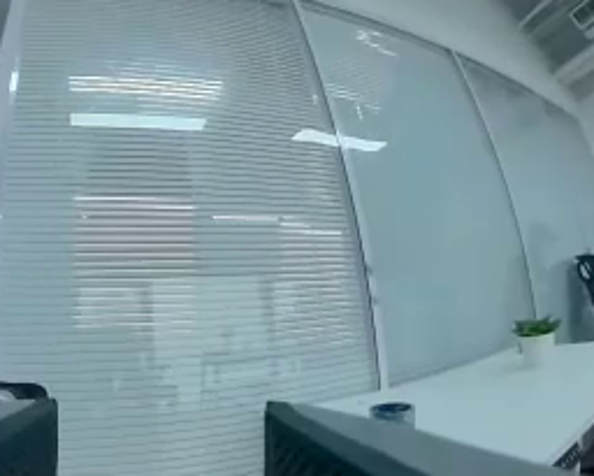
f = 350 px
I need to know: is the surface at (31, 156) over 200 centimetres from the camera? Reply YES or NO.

NO

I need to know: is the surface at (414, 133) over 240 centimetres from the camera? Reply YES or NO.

NO

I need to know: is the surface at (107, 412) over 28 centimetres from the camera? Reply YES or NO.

YES

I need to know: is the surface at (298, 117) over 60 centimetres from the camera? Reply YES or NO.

YES

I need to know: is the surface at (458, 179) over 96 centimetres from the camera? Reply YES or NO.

YES

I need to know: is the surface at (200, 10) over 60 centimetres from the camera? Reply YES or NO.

YES

